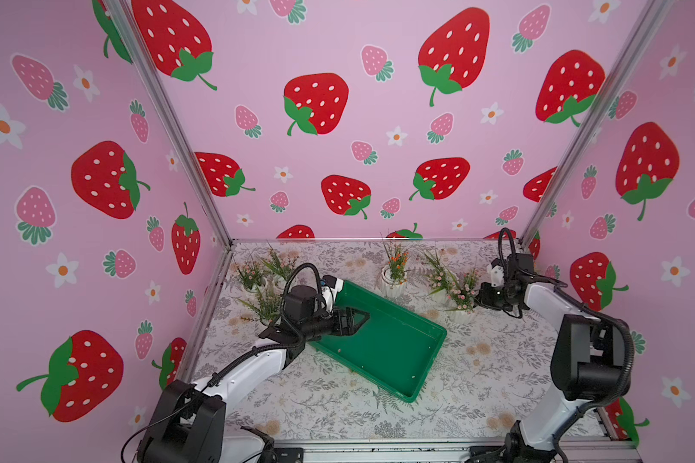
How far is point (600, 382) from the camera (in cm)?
49.1
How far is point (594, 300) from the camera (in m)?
0.910
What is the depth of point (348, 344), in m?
0.905
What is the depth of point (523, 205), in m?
1.146
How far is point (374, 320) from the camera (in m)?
1.012
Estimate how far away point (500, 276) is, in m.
0.896
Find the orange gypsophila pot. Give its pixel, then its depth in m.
(393, 276), 1.043 m
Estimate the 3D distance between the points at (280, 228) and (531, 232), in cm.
98.5
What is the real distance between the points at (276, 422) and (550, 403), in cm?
63.9
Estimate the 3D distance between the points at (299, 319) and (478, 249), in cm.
82.3
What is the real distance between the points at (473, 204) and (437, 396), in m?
0.689
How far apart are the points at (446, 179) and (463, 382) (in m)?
0.660
